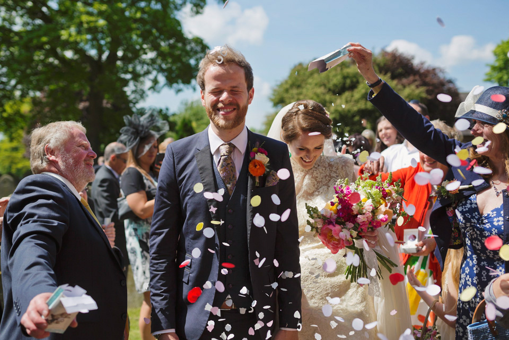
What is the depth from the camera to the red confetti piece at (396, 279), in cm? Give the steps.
Opposite edges: (389, 278), (404, 278)
True size parallel to the image plane ≈ 11.2 cm
Size in the image = 404 - 389 = 15 px
Focal length ≈ 420 px
Distance = focal length * true size / size in the image = 420 * 11.2 / 15 = 313.6 cm
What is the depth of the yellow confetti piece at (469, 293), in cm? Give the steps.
Opposite edges: (461, 300), (475, 287)
True size parallel to the image plane ≈ 12.0 cm
Size in the image = sqrt((475 - 461)^2 + (300 - 287)^2) = 19 px
Distance = focal length * true size / size in the image = 420 * 12.0 / 19 = 265.3 cm
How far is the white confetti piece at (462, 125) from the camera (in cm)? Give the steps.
Opposite edges: (454, 124), (470, 124)
True size parallel to the image plane ≈ 9.3 cm
Size in the image = 470 - 454 = 16 px
Distance = focal length * true size / size in the image = 420 * 9.3 / 16 = 244.1 cm
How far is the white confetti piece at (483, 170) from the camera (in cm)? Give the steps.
Opposite edges: (473, 168), (491, 173)
True size parallel to the image plane ≈ 11.8 cm
Size in the image = sqrt((491 - 473)^2 + (173 - 168)^2) = 19 px
Distance = focal length * true size / size in the image = 420 * 11.8 / 19 = 260.8 cm
